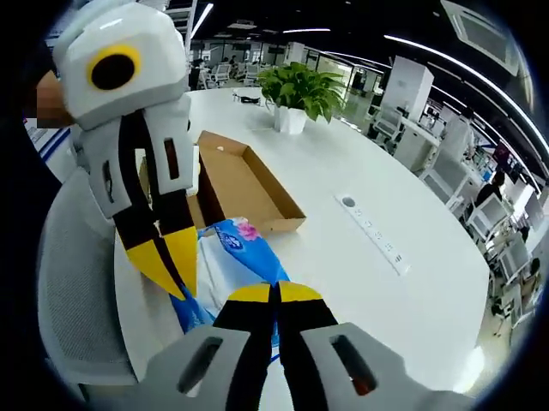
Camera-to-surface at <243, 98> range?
106.3 centimetres
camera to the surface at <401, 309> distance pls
26.5 centimetres
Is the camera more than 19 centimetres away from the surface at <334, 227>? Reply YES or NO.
YES
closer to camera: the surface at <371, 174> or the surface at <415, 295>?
the surface at <415, 295>
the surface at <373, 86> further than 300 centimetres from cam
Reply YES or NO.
YES
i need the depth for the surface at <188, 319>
9.3 centimetres
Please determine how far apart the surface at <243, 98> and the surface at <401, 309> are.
132.2 centimetres
